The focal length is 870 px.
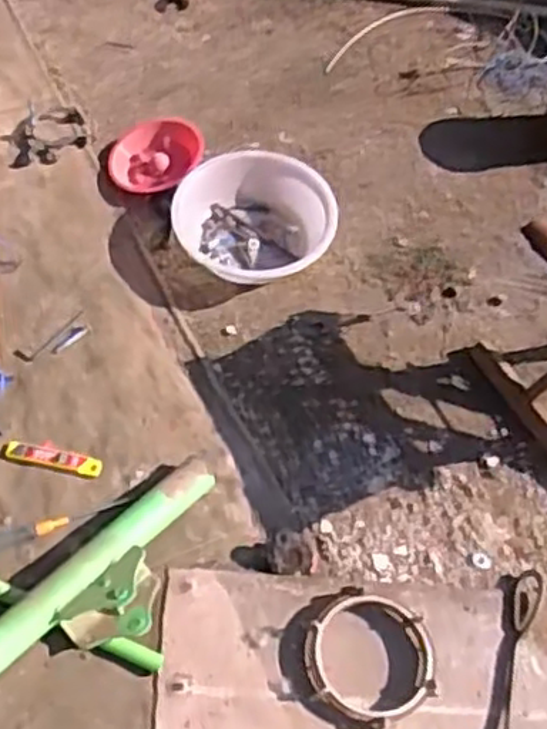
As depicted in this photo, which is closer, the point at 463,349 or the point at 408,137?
the point at 463,349

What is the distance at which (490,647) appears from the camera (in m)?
1.105

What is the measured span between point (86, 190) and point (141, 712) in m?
0.820

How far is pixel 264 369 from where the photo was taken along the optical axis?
128.5 cm

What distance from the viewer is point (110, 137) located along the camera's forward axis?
146.2cm

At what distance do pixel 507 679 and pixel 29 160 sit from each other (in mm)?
1064

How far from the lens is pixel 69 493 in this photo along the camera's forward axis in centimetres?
115.8

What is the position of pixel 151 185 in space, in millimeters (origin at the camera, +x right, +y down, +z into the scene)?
(-202, -294, 1421)

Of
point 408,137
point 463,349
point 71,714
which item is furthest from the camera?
point 408,137

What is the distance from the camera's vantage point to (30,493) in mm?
1159

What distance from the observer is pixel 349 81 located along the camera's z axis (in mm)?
1541

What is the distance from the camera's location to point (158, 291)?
1.356m

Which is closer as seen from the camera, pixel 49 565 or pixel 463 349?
pixel 49 565

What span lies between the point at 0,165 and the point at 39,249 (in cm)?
18.5

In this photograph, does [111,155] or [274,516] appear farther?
[111,155]

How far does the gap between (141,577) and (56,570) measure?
0.108m

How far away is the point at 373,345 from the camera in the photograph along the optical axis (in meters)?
1.315

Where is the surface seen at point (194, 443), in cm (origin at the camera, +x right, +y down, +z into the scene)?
(-11.2, 11.0, 121.1)

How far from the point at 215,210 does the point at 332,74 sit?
13.79 inches

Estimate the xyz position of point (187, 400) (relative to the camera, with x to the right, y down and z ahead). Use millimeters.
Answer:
(-126, 52, 1250)

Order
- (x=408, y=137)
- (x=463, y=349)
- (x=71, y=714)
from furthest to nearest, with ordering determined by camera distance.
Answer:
(x=408, y=137) > (x=463, y=349) > (x=71, y=714)

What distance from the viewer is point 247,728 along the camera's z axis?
3.402 feet

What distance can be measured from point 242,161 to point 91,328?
36.8 cm
